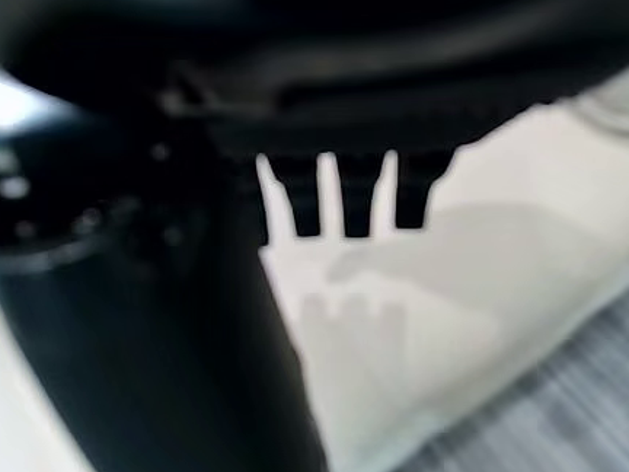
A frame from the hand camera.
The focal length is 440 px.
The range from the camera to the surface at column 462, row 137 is 3 inches.
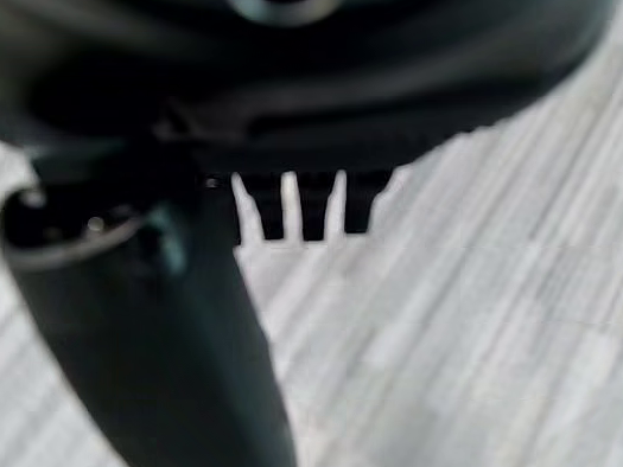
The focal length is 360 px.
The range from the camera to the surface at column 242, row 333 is 3 inches.
